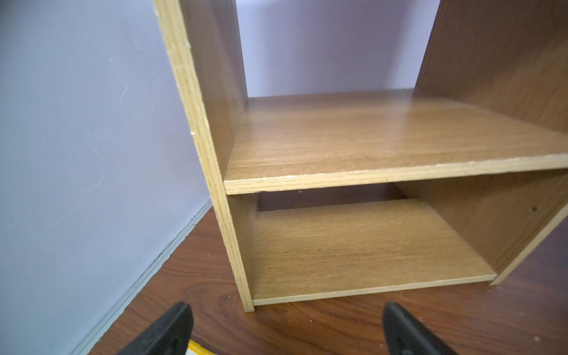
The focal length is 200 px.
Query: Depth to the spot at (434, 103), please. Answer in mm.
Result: Roughly 261 millimetres
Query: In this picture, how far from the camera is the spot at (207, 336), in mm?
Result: Roughly 217 millimetres
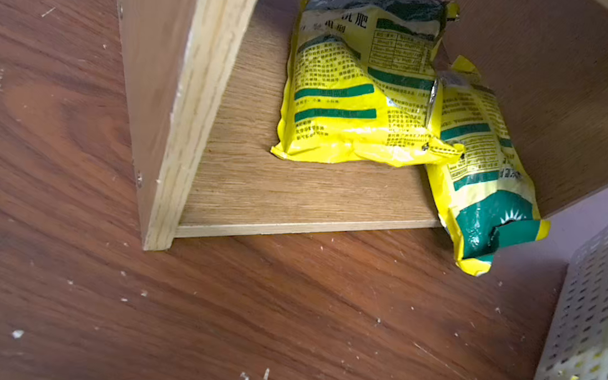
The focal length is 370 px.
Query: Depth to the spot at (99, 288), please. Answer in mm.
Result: Roughly 167 millimetres
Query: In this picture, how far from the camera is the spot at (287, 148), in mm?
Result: Roughly 216 millimetres
